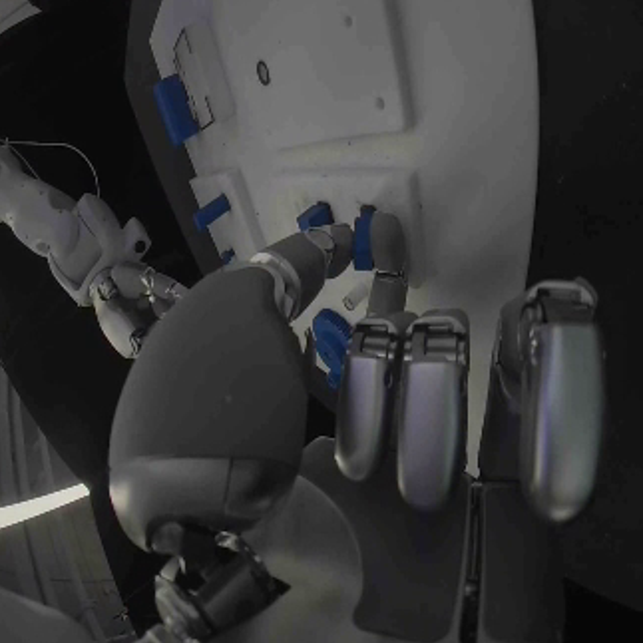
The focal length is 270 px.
> Depth-wise, how much farther is the spot at (202, 249) than the board at pixel (444, 46)? Roughly is fine.
The spot at (202, 249) is farther by 0.44 metres.
> What is the distance between the board at pixel (444, 46) and the small blue peg at pixel (365, 239), measured point to point? Roughly is fine.
Approximately 0.08 metres.
> Say whether the spot at (482, 54) sits closer to the lens than the spot at (267, 74) does.
Yes
> Compute the depth of the small blue peg at pixel (365, 239) in camera coordinates. Roughly is fine.
It's 0.13 metres away.
